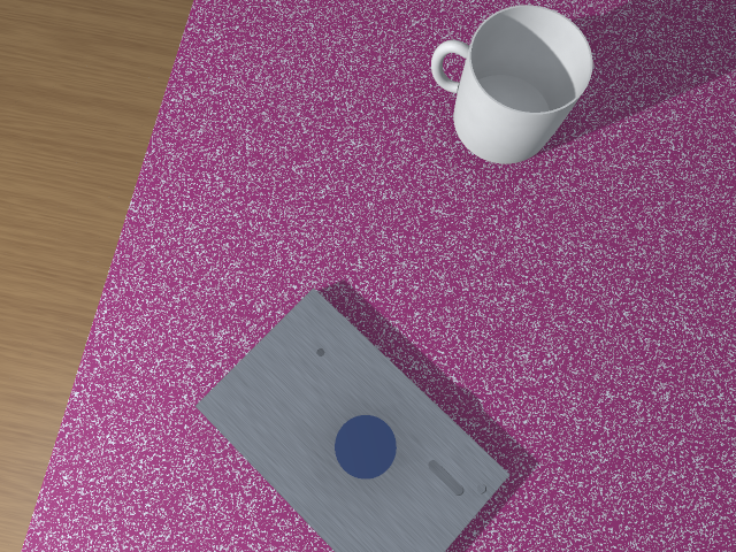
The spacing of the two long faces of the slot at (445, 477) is 0.3 inches.
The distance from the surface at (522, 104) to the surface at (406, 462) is 13.3 inches.
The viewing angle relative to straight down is 14°.
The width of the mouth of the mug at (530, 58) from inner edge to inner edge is 3.6 inches.
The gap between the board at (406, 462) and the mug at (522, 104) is 7.5 inches.
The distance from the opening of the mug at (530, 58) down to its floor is 3.6 inches.
